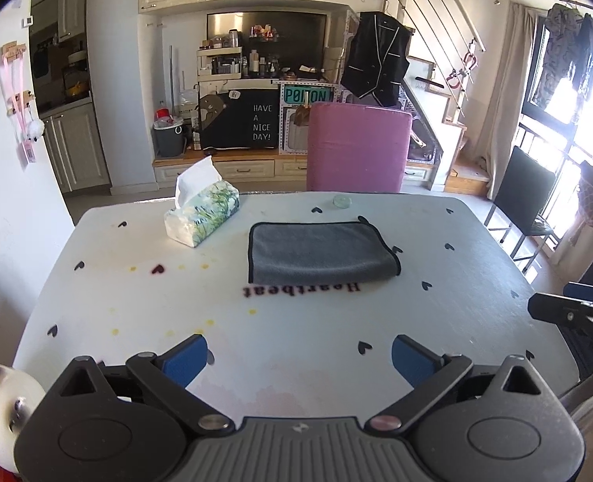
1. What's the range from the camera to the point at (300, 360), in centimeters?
The camera is 42.0 centimeters from the point at (300, 360).
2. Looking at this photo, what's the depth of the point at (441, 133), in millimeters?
That's 2172 millimeters.
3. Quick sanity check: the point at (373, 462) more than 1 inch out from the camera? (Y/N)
Y
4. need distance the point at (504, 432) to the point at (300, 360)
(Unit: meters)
Looks like 0.404 meters.
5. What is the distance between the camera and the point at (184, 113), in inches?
It's about 87.6 inches away.
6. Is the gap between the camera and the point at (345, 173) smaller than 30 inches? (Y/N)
N
